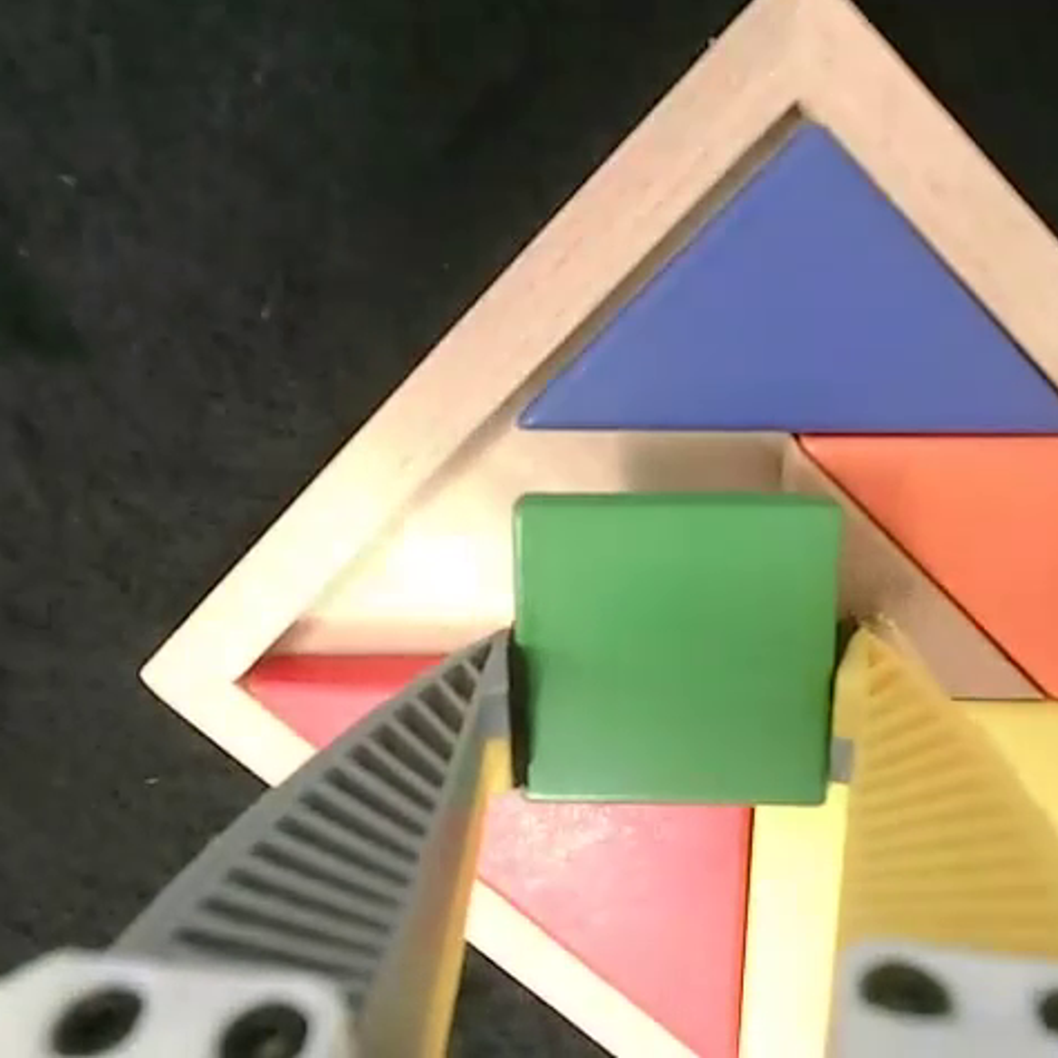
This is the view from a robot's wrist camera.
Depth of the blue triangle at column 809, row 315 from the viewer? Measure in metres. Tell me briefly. 0.113 meters or so.
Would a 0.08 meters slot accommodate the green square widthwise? yes
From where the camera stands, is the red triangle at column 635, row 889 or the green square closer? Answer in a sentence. That's the green square.
